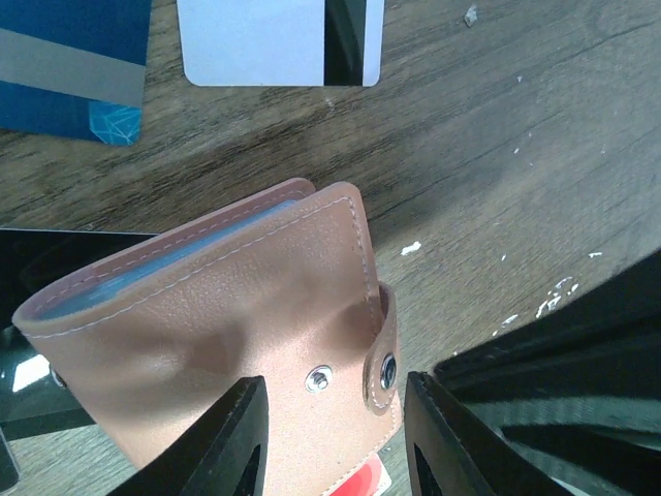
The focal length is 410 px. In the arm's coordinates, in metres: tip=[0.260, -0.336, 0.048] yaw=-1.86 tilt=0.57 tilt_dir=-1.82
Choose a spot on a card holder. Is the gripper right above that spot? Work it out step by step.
Card holder: at (264, 288)
Spot straight below the gripper: (301, 358)
Offset right in the picture ≈ -0.009 m
Offset up in the picture ≈ 0.024 m
Picture right, in the arm's axes = (cos(yaw), sin(yaw)) = (cos(-1.86), sin(-1.86)) = (-0.285, -0.958)
Picture up, in the arm's axes = (-sin(yaw), cos(yaw)) = (0.958, -0.285)
Move = offset right × picture right + offset up × picture up = -0.009 × (-0.285, -0.958) + 0.024 × (0.958, -0.285) = (0.026, 0.002) m
Goal = tip + move = (0.260, -0.336) + (0.026, 0.002) = (0.286, -0.334) m
Distance to move = √(0.026² + 0.002²) = 0.026 m
Lined up (within 0.02 m)? 0.026 ≥ 0.02, so no
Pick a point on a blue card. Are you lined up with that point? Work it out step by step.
Blue card: at (72, 54)
Spot straight below the gripper: (301, 358)
Offset right in the picture ≈ -0.036 m
Offset up in the picture ≈ 0.075 m
Picture right, in the arm's axes = (cos(yaw), sin(yaw)) = (cos(-1.86), sin(-1.86)) = (-0.285, -0.958)
Picture up, in the arm's axes = (-sin(yaw), cos(yaw)) = (0.958, -0.285)
Move = offset right × picture right + offset up × picture up = -0.036 × (-0.285, -0.958) + 0.075 × (0.958, -0.285) = (0.082, 0.013) m
Goal = tip + move = (0.260, -0.336) + (0.082, 0.013) = (0.342, -0.323) m
Distance to move = √(0.082² + 0.013²) = 0.083 m
Lined up (within 0.02 m)? 0.083 ≥ 0.02, so no
